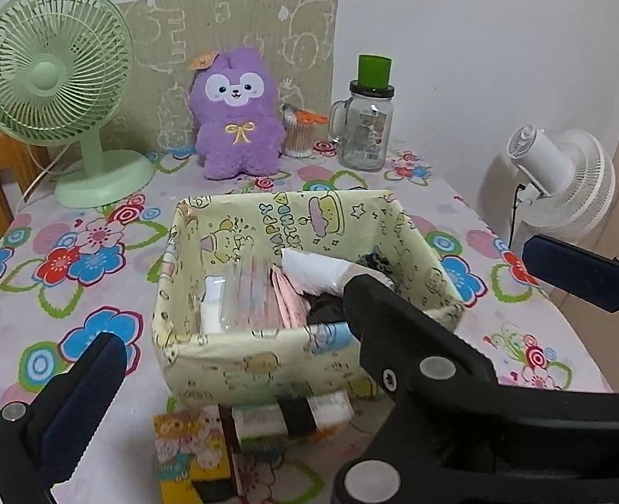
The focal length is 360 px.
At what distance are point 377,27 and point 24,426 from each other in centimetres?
70.5

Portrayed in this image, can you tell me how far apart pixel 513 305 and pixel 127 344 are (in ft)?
1.313

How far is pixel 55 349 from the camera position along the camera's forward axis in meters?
0.262

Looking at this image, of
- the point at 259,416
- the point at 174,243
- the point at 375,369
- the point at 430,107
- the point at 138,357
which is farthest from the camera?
the point at 430,107

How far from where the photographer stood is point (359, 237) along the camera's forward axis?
343 millimetres

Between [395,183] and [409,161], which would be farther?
[409,161]

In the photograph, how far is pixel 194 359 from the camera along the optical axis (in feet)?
0.603

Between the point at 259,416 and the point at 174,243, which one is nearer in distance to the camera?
the point at 259,416

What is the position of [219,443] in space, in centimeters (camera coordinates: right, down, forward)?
(-5.5, 12.6, 20.5)

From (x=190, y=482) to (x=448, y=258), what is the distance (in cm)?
36.1

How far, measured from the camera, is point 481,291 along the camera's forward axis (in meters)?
0.372

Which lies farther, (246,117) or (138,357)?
(246,117)

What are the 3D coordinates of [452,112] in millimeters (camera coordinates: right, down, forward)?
(322, -300, 706)

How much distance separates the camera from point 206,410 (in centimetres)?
22.4

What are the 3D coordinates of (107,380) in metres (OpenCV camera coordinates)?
(-0.060, 0.040, 0.091)

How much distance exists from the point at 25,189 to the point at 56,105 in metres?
0.335

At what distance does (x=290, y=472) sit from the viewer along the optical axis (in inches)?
8.50

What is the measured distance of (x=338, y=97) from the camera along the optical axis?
631mm

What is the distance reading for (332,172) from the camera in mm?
565

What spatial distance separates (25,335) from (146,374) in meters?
0.146

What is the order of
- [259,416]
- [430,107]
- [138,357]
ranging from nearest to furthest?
[259,416] < [138,357] < [430,107]

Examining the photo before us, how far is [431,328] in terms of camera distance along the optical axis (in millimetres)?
76

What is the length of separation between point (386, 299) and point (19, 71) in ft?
1.457
